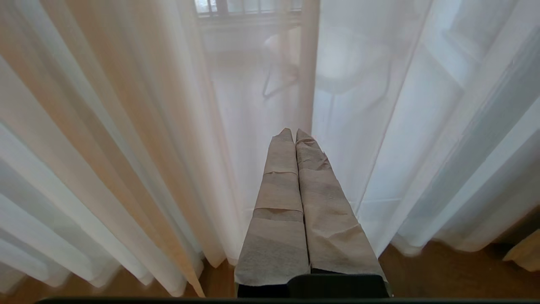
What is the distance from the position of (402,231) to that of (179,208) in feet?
2.755

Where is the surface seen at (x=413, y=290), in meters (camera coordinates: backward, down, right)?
(-1.053, 0.519, 0.552)

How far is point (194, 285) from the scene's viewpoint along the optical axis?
995 mm

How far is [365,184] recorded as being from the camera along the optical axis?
80.8cm

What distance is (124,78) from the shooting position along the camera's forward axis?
0.528 metres

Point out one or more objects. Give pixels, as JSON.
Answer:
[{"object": "pale chair", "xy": [291, 54]}, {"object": "sheer curtains", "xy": [358, 105]}]

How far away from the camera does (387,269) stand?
1101 millimetres

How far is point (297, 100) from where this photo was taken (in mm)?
583

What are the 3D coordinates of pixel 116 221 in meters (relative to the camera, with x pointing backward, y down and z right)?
(-0.701, 0.167, -0.395)

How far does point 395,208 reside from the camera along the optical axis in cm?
89.2

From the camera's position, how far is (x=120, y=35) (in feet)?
1.599

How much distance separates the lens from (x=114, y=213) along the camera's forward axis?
27.17 inches

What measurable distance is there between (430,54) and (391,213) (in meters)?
0.560

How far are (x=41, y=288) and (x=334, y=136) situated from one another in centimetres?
130.5
